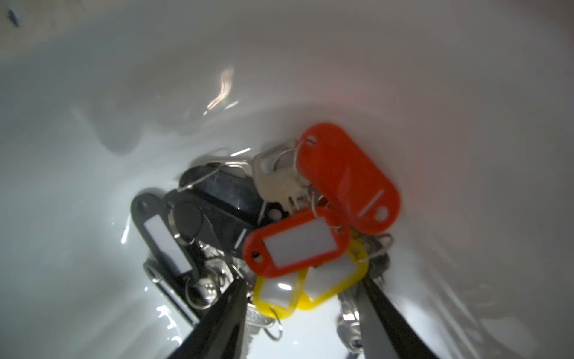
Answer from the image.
What's the offset between my fingertips and the red tag located at <294, 244>, per axis of my own frame? Report lengths in centimetres. Reply in plain English.
Head 0.0 centimetres to the left, 3.2 centimetres up and 0.5 centimetres back.
How far left or right of the fingertips is the yellow tag located at <329, 278>? Report lengths in centimetres. Reply in plain English.
Approximately 1.4 centimetres to the right.
Along the viewing direction, how far away is the yellow tag located at <329, 278>? Report lengths in centimetres. Reply in plain English.
8.2 centimetres, roughly.
